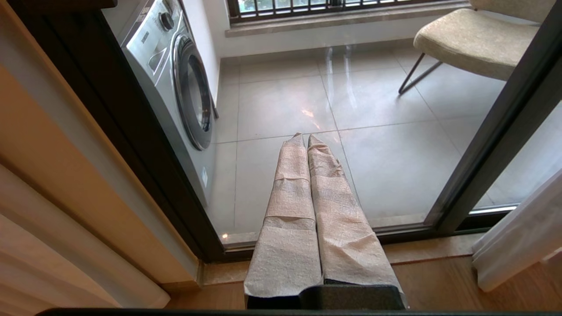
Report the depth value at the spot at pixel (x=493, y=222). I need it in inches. 48 inches.
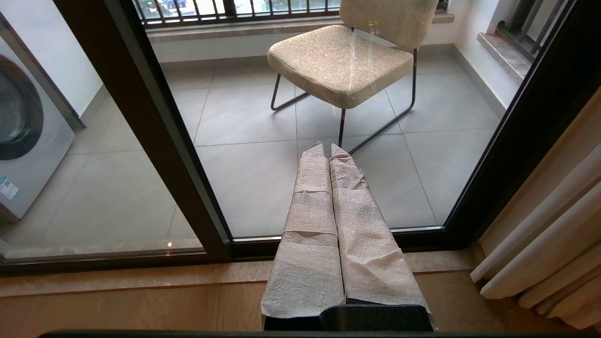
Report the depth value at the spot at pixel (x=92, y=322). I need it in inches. 44 inches.
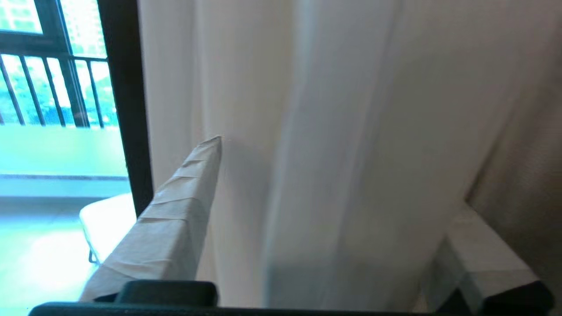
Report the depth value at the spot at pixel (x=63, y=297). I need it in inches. 57 inches.
